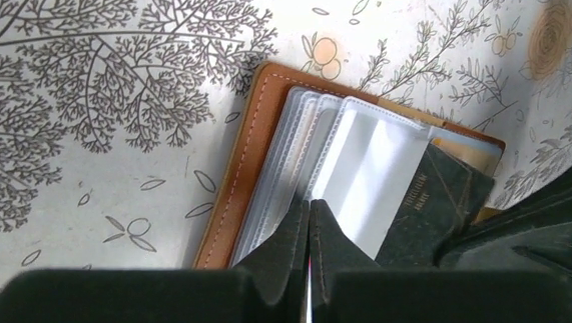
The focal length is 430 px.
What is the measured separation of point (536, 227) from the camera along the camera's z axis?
0.600ft

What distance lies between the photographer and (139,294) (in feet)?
0.11

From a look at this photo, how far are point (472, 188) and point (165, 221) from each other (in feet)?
0.48

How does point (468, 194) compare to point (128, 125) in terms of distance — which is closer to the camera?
point (128, 125)

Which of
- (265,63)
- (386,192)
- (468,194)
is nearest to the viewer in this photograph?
(265,63)

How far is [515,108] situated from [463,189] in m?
0.07

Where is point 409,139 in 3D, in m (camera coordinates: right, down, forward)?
(0.052, -0.009, 0.177)

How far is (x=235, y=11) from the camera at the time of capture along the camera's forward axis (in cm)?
13.1

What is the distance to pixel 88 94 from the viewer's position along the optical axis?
0.12 m

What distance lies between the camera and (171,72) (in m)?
0.13

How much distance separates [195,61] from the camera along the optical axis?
13.1 cm

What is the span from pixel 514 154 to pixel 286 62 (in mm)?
174

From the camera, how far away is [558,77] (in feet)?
0.80

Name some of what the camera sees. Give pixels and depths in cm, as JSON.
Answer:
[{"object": "flowered table", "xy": [40, 55], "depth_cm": 11.0}, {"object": "holder", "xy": [242, 167], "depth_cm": 15.0}]

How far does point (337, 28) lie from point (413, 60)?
0.04m

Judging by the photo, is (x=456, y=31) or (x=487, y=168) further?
(x=487, y=168)

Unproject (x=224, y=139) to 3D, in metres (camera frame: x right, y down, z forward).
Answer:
(-0.020, -0.007, 0.146)

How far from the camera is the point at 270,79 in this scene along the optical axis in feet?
0.46
